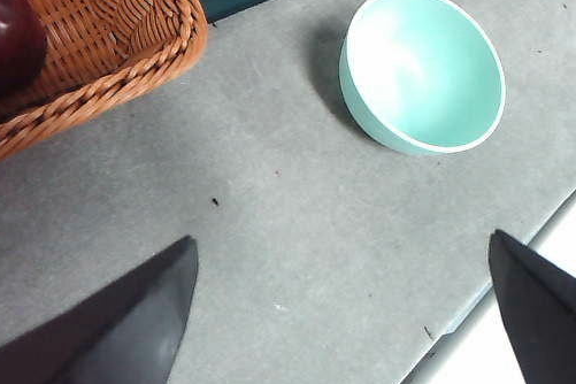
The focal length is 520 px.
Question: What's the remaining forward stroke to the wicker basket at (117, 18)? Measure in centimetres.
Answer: Roughly 20.8 cm.

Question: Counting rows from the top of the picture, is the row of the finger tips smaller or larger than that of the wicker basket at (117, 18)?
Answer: The row number is larger for the finger tips.

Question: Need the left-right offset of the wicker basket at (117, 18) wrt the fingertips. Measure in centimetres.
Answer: Something like 13.6 cm to the left.

